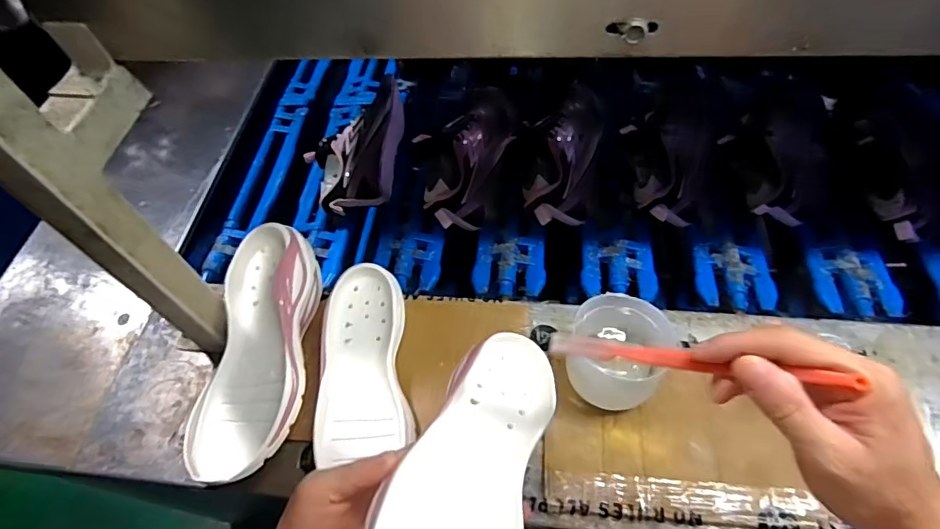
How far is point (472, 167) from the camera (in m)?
0.702
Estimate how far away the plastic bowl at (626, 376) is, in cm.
51.3
